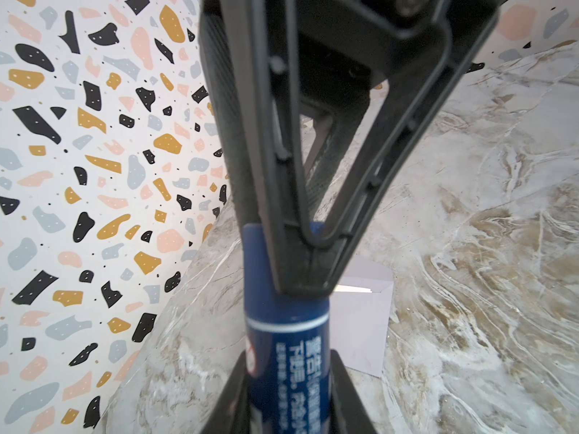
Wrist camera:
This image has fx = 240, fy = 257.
In terms of distance to the camera, between the point at (134, 368) and the point at (500, 278) the larger belongs to the point at (134, 368).
Depth comparison of the point at (32, 378) and the point at (73, 63): the farther is the point at (73, 63).
Given the point at (458, 375) and the point at (143, 334), the farther one from the lens is the point at (143, 334).
The point at (134, 368) and the point at (32, 378) sit about 14.0 centimeters from each other.
The point at (111, 218) appears at a camera distance of 47.2 centimeters.
The distance of the point at (111, 218) from the point at (458, 375) is about 58.4 centimeters.
The distance of the point at (73, 63) from the point at (500, 278) is about 70.5 centimeters.
